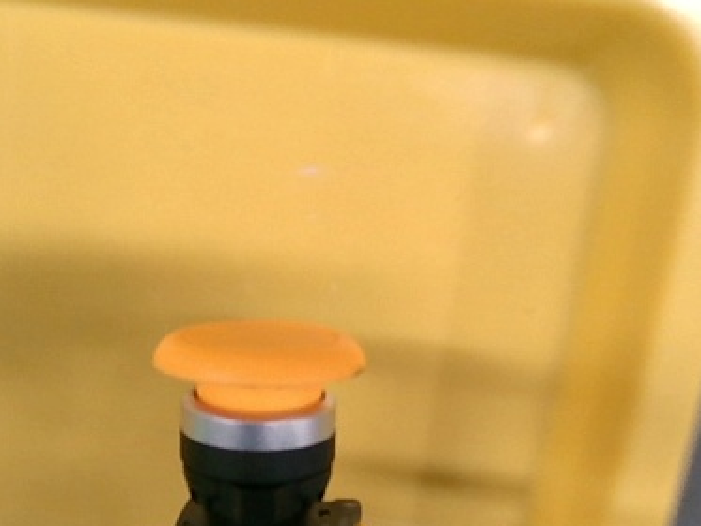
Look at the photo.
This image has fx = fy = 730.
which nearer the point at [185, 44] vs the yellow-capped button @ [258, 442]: yellow-capped button @ [258, 442]
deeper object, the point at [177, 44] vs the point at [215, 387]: point at [177, 44]
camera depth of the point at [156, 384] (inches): 7
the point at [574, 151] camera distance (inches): 7
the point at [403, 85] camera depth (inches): 7
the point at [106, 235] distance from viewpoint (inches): 7
